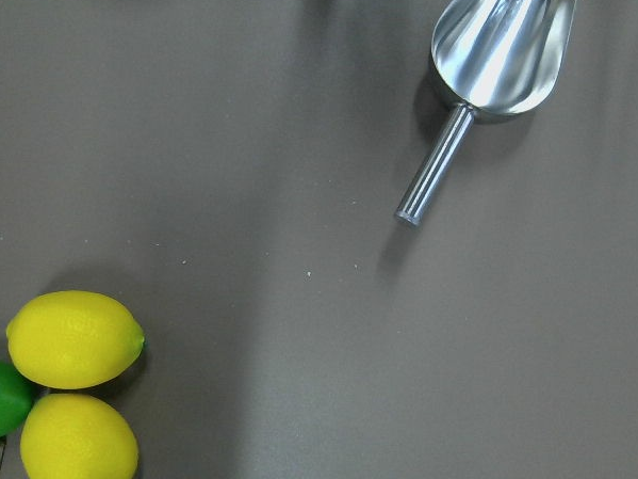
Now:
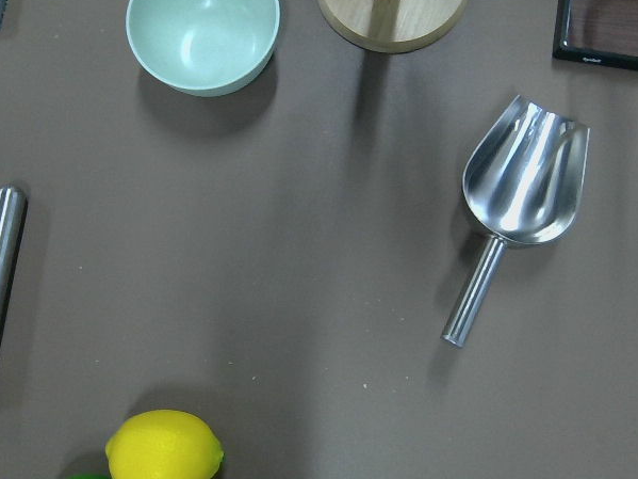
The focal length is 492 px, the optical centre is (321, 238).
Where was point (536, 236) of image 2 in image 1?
[509, 109]
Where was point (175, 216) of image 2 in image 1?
[94, 72]
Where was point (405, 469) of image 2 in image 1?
[348, 363]
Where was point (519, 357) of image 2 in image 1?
[478, 248]
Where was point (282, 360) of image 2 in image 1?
[218, 242]
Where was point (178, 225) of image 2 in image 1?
[98, 84]
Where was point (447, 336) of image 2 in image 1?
[402, 213]
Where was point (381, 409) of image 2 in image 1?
[326, 298]
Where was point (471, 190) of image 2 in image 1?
[440, 52]
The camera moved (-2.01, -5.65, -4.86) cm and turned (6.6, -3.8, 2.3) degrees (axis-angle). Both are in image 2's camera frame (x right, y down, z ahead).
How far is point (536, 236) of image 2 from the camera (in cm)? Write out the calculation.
Same point in image 1: (509, 109)
Lens distortion: small
Without the rotation = (509, 109) rotated by (-6.6, 3.8, -2.3) degrees = (538, 157)
Shift in y = 157 − 236 = -79 px
Pixels from centre = 157 − 238 = -81 px
Depth = (focal length × move down − pixels from centre × move ahead) / shift = (492 × (-5.65) − (-81) × (-4.86)) / (-79) = (-2779.8 − 393.66) / (-79) = -3173.46 / (-79) = 40.2 cm
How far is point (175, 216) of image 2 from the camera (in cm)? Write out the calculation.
Same point in image 1: (94, 72)
Lens distortion: small
Without the rotation = (94, 72) rotated by (-6.6, 3.8, -2.3) degrees = (134, 145)
Shift in y = 145 − 216 = -71 px
Pixels from centre = 145 − 238 = -93 px
Depth = (focal length × move down − pixels from centre × move ahead) / shift = (492 × (-5.65) − (-93) × (-4.86)) / (-71) = (-2779.8 − 451.98) / (-71) = -3231.78 / (-71) = 45.5 cm
